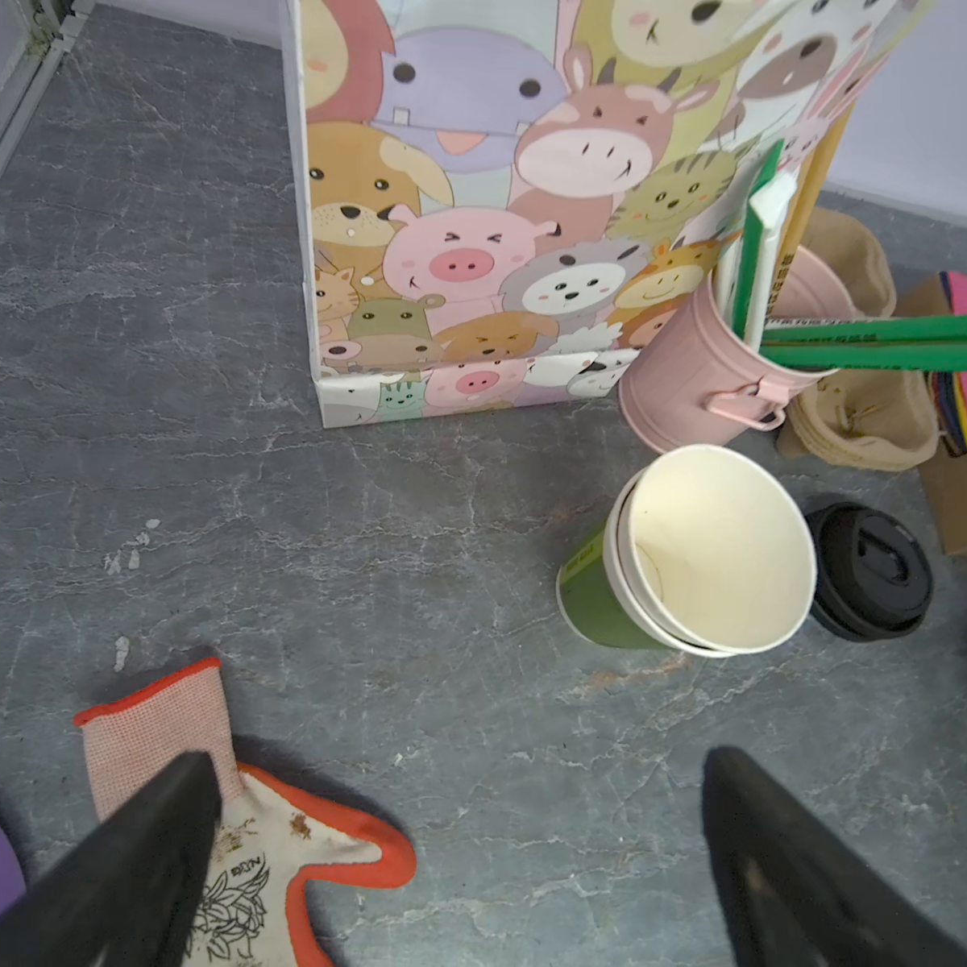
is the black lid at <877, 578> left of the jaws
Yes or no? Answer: no
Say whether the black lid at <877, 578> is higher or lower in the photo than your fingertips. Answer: higher
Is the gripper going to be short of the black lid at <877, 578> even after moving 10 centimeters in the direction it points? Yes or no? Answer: yes
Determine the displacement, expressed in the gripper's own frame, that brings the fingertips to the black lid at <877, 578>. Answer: right by 28.0 centimeters / down by 12.6 centimeters / forward by 22.4 centimeters
